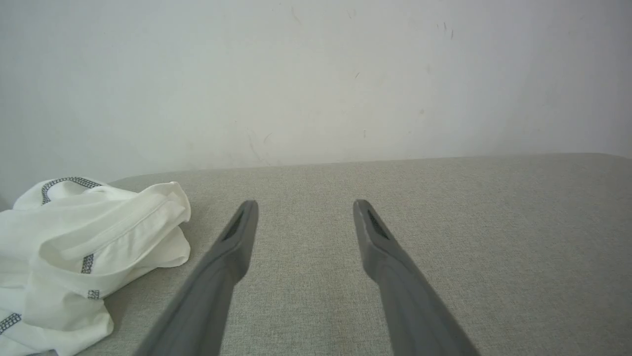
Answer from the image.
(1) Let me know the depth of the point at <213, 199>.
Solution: 35.3cm
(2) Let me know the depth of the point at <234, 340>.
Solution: 19.3cm
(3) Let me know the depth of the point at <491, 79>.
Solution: 50.6cm
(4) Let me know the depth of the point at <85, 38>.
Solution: 42.5cm
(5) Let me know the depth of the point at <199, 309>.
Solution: 6.0cm
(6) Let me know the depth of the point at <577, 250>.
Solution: 24.9cm
